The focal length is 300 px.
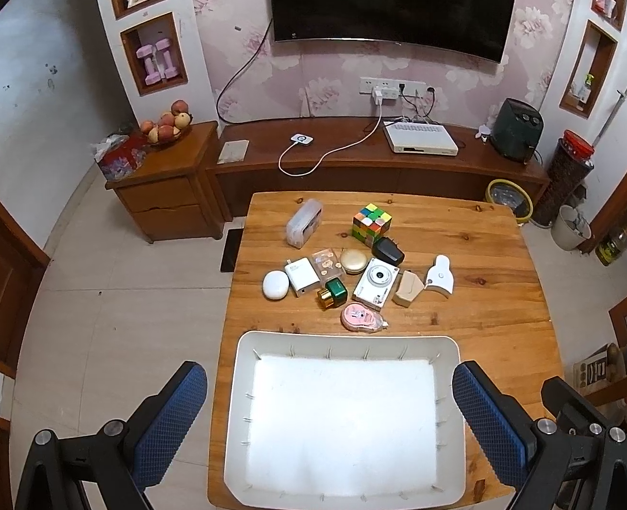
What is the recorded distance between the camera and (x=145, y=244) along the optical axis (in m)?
1.427

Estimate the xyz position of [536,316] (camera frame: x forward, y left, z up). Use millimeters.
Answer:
(451, -439, -112)

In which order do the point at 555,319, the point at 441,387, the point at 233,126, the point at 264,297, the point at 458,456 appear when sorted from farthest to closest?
the point at 233,126
the point at 555,319
the point at 264,297
the point at 441,387
the point at 458,456

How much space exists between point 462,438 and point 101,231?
79.65 inches

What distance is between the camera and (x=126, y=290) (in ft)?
4.152

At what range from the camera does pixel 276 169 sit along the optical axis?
121.7cm

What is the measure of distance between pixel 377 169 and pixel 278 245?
0.806 meters

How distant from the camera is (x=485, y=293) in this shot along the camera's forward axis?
48.7 cm

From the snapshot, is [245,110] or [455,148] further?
[245,110]

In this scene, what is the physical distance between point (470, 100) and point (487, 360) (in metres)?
1.388

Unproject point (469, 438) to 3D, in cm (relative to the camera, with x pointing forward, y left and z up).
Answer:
(33.9, -23.8, -27.7)

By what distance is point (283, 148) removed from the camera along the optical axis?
123.6cm

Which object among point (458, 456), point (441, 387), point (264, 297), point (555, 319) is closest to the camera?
point (458, 456)

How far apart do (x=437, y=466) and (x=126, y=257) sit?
1643 mm

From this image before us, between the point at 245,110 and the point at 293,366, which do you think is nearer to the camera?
the point at 293,366

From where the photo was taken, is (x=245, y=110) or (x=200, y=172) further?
(x=245, y=110)

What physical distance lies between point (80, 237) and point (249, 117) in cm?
135.3

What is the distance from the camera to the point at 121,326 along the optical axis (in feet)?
3.767

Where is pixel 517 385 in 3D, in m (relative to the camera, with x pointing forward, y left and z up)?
(0.378, -0.351, -0.218)

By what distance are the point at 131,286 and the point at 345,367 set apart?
1287 millimetres

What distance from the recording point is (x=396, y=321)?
46.7cm

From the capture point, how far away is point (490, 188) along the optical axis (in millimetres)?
1156

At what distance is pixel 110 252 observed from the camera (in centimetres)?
141.8
